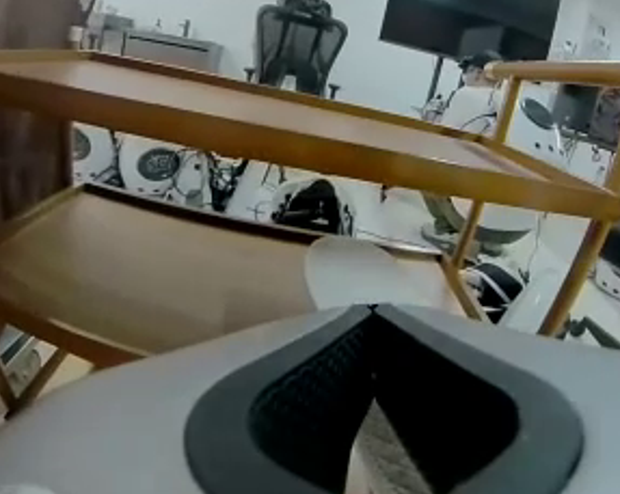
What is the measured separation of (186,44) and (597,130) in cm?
319.2

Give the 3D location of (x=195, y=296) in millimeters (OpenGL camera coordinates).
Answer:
(-135, -61, -398)

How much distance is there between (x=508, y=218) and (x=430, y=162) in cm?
139.2

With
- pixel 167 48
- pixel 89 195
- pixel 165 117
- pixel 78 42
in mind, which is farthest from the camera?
pixel 167 48

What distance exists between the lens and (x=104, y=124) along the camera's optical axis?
0.606 ft

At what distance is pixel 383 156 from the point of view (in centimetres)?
18.3

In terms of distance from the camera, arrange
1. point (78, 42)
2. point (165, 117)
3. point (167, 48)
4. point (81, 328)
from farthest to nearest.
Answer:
point (167, 48) > point (78, 42) > point (81, 328) > point (165, 117)

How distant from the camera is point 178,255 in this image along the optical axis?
44.9 centimetres

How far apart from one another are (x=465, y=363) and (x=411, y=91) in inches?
133.20

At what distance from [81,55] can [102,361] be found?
40.7 centimetres

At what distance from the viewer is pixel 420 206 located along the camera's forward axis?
2.063m

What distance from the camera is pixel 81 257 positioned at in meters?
0.395

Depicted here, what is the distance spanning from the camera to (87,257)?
39.9 centimetres

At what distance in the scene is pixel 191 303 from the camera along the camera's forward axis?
38.7cm

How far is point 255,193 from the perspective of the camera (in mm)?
1392

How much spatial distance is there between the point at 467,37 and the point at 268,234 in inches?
79.21

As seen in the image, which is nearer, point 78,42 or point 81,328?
point 81,328

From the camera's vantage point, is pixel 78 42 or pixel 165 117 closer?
pixel 165 117

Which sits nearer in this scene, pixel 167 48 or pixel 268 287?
pixel 268 287

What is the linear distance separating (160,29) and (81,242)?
126.72 inches

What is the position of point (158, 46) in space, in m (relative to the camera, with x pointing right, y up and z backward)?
(-1.393, 1.646, -2.408)

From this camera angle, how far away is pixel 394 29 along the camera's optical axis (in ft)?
5.421

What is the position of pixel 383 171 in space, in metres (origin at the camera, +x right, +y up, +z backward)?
(0.043, 0.044, -0.187)
